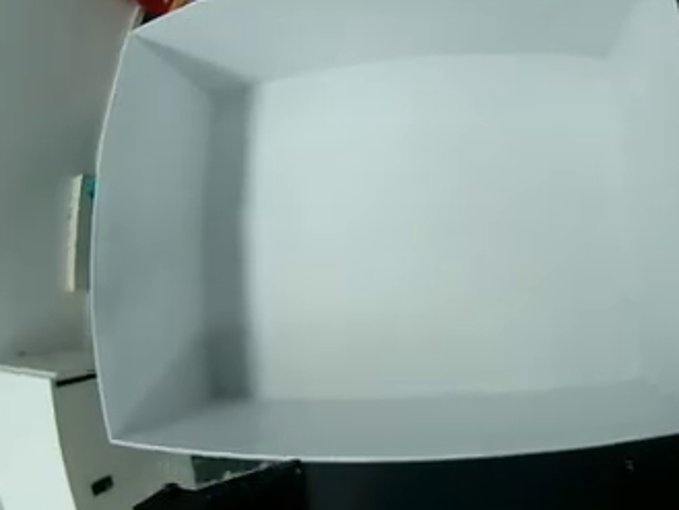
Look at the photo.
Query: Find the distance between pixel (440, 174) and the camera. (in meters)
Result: Somewhere near 0.334 meters.
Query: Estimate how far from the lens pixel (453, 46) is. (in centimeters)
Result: Somewhere near 32.9 centimeters.
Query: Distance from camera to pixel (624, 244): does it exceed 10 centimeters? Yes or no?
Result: yes
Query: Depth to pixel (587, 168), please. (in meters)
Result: It's 0.302 meters away.
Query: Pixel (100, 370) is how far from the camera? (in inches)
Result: Depth: 10.1 inches.
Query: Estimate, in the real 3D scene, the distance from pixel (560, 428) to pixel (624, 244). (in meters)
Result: The distance is about 0.173 meters.
